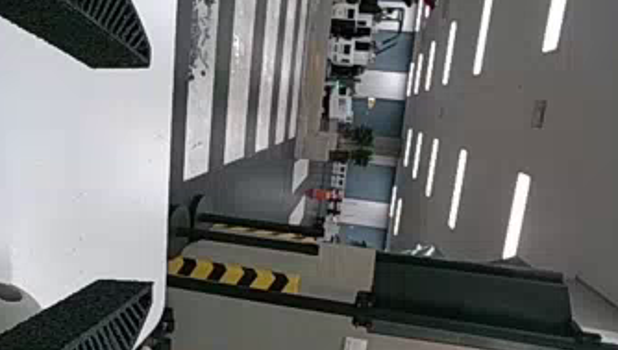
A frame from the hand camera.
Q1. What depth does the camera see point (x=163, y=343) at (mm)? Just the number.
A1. 2315

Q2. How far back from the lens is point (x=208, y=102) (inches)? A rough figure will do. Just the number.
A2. 107

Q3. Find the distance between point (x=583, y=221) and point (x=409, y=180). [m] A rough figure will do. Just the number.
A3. 8.54

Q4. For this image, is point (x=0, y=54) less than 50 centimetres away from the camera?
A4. yes

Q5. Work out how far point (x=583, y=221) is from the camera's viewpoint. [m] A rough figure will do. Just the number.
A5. 2.90

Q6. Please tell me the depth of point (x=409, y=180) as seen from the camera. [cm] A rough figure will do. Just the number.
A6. 1140

